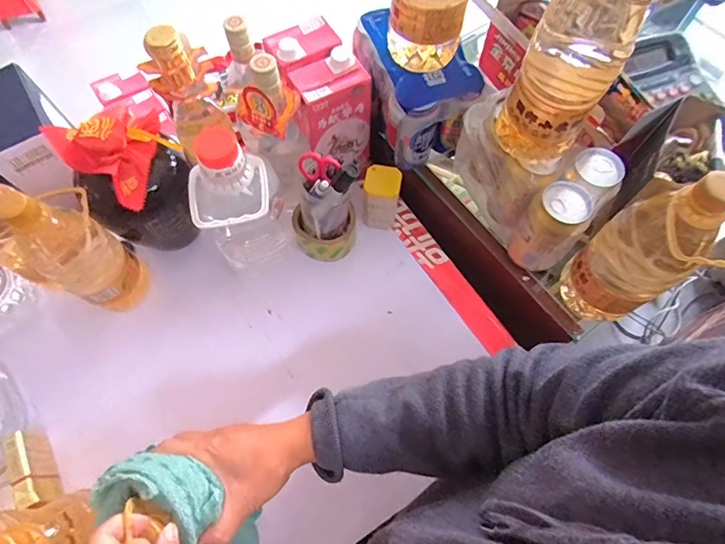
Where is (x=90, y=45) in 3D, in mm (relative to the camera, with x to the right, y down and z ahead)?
(-1220, -1015, 1960)

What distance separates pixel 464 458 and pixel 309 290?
0.351 meters

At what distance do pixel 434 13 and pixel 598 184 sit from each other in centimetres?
25.9

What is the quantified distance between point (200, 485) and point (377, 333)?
32.4 centimetres

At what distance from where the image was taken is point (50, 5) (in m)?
2.068

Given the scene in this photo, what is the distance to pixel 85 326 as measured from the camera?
24.43 inches

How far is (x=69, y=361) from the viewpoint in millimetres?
605

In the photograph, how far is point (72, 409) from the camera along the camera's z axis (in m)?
0.580

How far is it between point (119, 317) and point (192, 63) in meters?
0.362

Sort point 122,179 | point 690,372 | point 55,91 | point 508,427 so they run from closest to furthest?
1. point 690,372
2. point 508,427
3. point 122,179
4. point 55,91

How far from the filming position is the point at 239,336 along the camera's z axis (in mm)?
615

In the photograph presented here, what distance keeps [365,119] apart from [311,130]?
81 millimetres

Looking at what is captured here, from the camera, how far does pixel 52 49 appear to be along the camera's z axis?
199.3 cm

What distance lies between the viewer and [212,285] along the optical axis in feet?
2.075

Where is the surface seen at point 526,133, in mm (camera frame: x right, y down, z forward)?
(167, -142, 447)

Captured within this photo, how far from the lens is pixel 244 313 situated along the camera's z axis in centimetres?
62.1

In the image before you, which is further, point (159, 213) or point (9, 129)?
point (9, 129)

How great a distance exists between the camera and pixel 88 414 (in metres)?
0.579

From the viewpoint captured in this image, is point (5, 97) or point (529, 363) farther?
point (5, 97)

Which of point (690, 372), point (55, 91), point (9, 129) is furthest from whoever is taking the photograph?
point (55, 91)

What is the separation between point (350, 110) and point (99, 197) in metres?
0.336

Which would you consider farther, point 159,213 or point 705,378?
point 159,213

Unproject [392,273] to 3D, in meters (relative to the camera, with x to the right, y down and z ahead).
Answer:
(0.045, 0.003, 0.649)
